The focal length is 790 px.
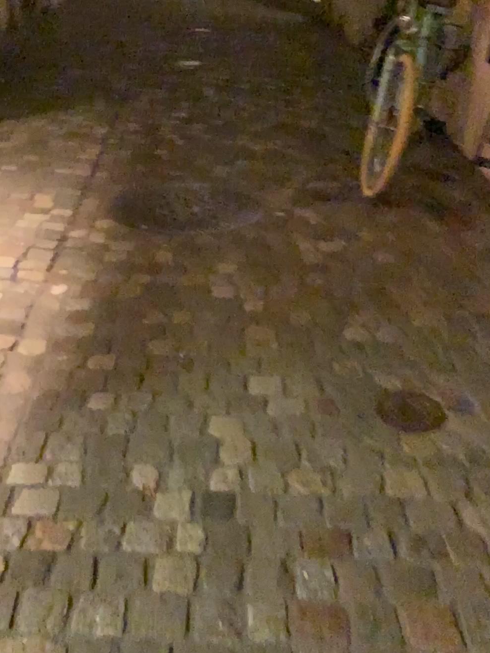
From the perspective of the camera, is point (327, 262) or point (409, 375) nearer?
point (409, 375)

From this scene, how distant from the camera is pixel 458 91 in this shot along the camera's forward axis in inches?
170

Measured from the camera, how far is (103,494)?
5.99 feet

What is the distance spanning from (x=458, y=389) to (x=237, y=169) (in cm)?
216

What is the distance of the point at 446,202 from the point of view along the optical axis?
3712 mm

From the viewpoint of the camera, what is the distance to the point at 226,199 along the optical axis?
12.0ft

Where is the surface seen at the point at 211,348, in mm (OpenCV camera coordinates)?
(-103, 68, 2439)

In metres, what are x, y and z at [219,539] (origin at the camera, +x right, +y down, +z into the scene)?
(-0.06, 0.46, 1.72)

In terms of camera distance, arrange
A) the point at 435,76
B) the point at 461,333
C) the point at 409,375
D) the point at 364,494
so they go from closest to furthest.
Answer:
the point at 364,494 → the point at 409,375 → the point at 461,333 → the point at 435,76

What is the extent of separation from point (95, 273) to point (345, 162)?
1.88 metres

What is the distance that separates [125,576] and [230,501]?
32 cm

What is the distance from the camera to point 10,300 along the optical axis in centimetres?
265

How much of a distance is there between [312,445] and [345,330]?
636mm

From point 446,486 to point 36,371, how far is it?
3.84 feet

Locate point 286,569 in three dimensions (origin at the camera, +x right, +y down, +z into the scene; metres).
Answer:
(0.09, 0.50, 1.65)

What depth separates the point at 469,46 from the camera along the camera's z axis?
4.20 meters

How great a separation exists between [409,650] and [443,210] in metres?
2.48

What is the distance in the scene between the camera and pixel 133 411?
2129 millimetres

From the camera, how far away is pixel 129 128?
4.69m

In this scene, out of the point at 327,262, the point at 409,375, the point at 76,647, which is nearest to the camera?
the point at 76,647

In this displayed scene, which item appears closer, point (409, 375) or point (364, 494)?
point (364, 494)

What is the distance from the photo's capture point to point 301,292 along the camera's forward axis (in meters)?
2.80
